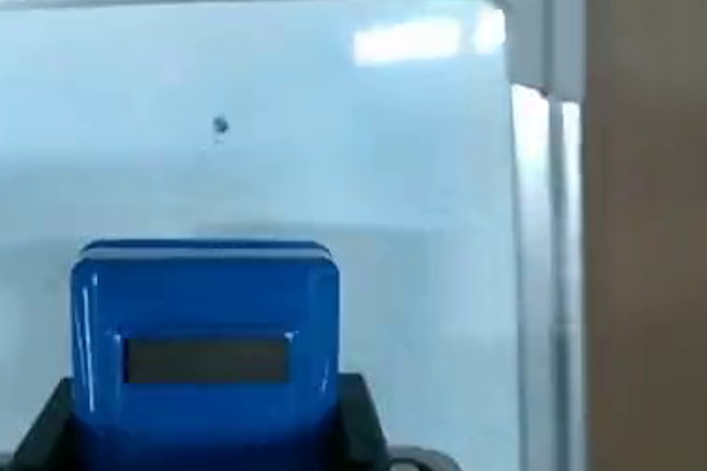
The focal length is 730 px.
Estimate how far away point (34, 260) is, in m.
0.192
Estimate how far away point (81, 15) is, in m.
0.189
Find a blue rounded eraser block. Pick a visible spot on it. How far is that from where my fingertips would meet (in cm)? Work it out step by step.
Where the fingertips would meet: pixel (217, 400), depth ~ 15.6 cm
Blue rounded eraser block: pixel (206, 348), depth ~ 13.2 cm
Forward = object depth - fingertip depth = 13.2 - 15.6 = -2.4 cm
Right of the fingertips ~ -0.1 cm
Down from the fingertips ~ -1.8 cm
Total distance = sqrt(forward**2 + right**2 + down**2) = sqrt((-2.4)**2 + (-0.1)**2 + (-1.8)**2) = 3.0 cm
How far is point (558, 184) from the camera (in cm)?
18.8
